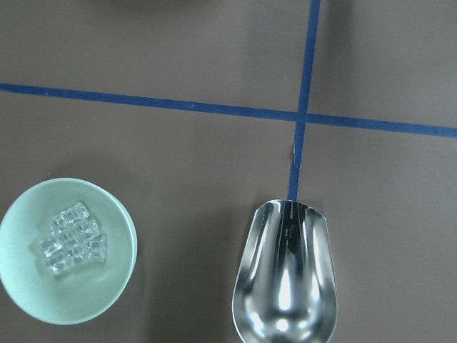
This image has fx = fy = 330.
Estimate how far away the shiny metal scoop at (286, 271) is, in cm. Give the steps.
Physical size ≈ 9.3 cm
Edge pixels: (238, 271), (333, 271)
Apparent size = 333 − 238 = 95 px
Depth = focal length × physical size ÷ apparent size = 330 × 9.3 ÷ 95 = 32.3 cm
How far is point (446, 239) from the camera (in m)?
0.335
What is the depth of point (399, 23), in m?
0.347
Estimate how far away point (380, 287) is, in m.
0.338
